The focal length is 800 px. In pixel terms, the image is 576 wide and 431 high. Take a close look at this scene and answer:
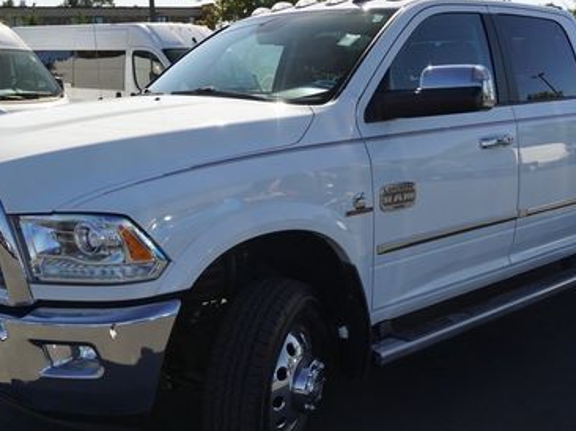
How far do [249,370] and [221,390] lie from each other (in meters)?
0.14

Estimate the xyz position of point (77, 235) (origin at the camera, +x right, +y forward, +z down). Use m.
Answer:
(-0.71, 2.73, 0.07)

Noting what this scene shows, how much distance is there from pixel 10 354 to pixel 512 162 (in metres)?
2.73

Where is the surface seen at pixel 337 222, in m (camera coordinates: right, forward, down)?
(0.21, 3.32, 0.03)

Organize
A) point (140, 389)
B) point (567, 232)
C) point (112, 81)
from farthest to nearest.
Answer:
point (112, 81), point (567, 232), point (140, 389)

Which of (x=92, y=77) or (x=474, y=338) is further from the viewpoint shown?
(x=92, y=77)

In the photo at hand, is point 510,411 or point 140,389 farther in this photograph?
point 510,411

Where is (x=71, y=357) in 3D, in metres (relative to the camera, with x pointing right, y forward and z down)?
(-0.75, 2.78, 0.50)

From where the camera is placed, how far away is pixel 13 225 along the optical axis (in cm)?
278

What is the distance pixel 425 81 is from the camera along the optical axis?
11.5ft

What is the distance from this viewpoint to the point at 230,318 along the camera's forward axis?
3.09 metres

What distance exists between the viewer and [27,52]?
1172cm

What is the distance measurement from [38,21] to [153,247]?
2732 inches

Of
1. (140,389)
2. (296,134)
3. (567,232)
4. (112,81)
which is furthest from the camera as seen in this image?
(112,81)

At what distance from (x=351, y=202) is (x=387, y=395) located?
130cm

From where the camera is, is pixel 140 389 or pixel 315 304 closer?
pixel 140 389

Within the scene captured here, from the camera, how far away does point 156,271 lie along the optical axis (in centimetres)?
277

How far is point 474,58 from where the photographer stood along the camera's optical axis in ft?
14.2

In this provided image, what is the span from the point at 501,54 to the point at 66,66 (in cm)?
1323

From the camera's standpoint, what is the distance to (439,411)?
3.97 m

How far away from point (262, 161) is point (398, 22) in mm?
1207

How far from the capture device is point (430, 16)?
4.05 metres

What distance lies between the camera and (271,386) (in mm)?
3146
